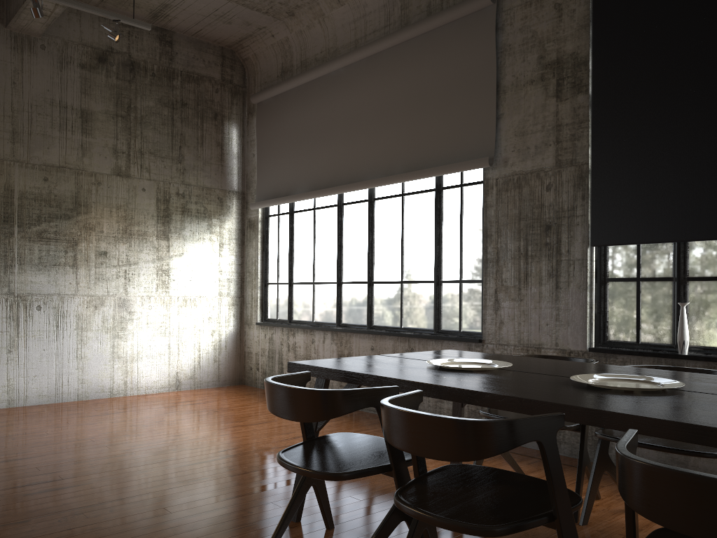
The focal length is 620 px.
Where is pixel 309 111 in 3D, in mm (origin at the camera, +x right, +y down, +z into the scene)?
(-679, -2438, 8539)

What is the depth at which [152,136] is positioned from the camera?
8.85 meters

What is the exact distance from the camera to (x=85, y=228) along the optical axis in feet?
27.1

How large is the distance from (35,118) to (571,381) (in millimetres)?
7433

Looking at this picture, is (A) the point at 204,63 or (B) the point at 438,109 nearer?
(B) the point at 438,109

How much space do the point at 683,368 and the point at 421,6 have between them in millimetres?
4970

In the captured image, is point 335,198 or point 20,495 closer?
point 20,495

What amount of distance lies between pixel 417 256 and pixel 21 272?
4.92 metres

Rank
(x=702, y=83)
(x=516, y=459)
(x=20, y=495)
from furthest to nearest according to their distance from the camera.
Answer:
1. (x=516, y=459)
2. (x=702, y=83)
3. (x=20, y=495)

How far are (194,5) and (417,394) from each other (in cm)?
727

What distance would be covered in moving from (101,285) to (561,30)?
6413 millimetres

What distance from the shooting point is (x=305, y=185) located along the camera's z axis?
28.2 ft

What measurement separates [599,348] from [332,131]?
4.53m

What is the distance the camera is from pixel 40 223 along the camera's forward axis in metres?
7.88

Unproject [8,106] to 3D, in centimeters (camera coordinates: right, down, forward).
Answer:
(-431, -224, 765)

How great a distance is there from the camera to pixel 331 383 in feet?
26.8

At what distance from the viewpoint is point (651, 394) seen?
2.84m

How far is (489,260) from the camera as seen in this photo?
628 cm

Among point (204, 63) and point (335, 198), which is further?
point (204, 63)

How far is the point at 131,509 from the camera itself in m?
4.11

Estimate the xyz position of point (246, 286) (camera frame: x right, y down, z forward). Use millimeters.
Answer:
(-1776, -34, 9809)

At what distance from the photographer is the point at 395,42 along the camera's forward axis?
7.17 m

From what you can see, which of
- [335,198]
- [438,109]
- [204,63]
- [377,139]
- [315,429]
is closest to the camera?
[315,429]
